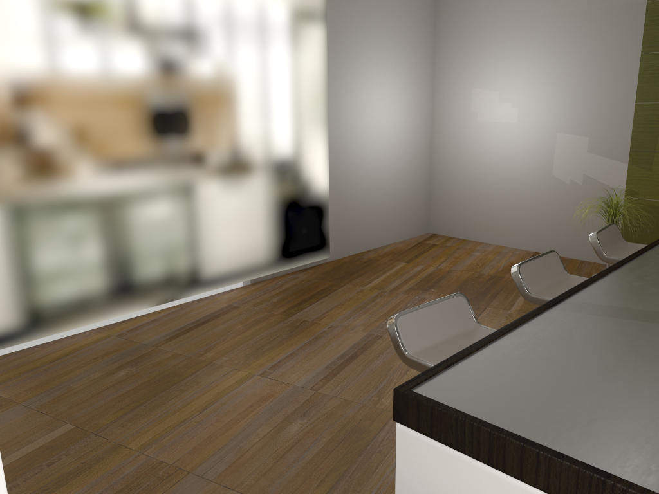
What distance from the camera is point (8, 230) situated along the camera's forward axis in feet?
11.6

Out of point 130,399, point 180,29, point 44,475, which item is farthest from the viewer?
point 180,29

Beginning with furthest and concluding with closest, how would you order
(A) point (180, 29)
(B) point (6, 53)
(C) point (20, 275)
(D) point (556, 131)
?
(D) point (556, 131) > (A) point (180, 29) > (C) point (20, 275) > (B) point (6, 53)

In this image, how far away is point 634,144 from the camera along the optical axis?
509cm

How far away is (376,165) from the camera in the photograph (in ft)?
19.6

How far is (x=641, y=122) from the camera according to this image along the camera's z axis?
502 cm

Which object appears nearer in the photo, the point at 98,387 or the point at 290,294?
the point at 98,387

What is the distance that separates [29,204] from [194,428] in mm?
1873

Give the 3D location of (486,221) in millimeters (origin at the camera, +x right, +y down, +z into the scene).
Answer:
(1732, -280, 6283)

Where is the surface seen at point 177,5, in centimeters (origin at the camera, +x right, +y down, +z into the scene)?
(-109, -173, 409)

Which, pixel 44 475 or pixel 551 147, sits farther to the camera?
pixel 551 147

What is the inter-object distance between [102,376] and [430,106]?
462cm

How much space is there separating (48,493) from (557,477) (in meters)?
2.31

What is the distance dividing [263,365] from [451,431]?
2777 millimetres

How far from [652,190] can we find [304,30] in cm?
337

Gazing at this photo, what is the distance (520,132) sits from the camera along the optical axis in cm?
582

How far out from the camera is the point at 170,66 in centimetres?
413

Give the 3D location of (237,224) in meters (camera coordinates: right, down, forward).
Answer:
(-0.77, -0.19, 4.79)

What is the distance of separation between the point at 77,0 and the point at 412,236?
13.8ft

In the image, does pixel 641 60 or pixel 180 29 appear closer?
pixel 180 29

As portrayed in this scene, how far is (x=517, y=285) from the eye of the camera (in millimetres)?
2457

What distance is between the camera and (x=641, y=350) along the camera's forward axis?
38.1 inches

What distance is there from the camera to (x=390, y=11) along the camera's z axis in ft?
18.8
